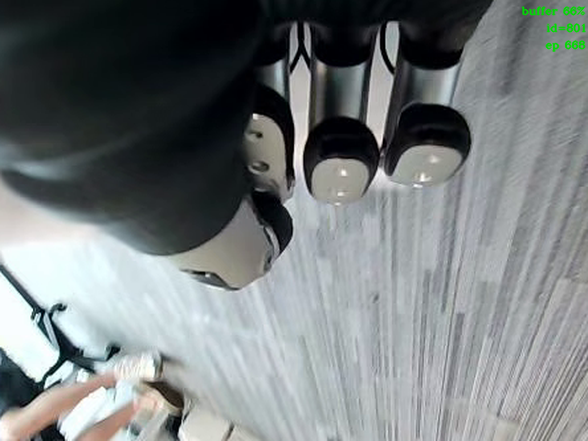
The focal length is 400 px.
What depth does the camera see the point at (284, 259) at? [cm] Estimated at 89.8 centimetres.
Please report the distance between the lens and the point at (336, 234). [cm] I'd estimate 78.8 centimetres.
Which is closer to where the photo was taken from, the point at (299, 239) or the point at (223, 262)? The point at (223, 262) is nearer the lens.
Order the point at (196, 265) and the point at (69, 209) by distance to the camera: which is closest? the point at (69, 209)
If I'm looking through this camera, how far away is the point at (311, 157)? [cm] Looks like 10.4 centimetres.
